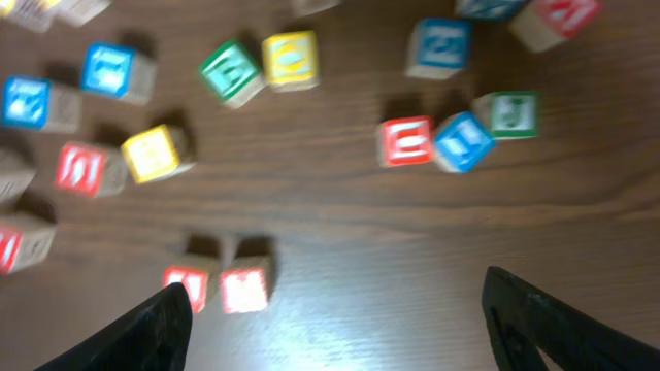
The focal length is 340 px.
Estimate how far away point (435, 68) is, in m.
0.22
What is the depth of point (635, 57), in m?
0.24
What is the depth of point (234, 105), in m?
0.24
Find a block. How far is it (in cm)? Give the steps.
Position in the image: (42, 104)
Opposite edges: (39, 129), (45, 79)
Size in the image = sqrt((45 - 39)^2 + (129 - 79)^2) = 50 px
Actual size ≈ 3.4 cm
Distance from the camera = focal length * actual size / size in the image = 340 * 3.4 / 50 = 23.1 cm
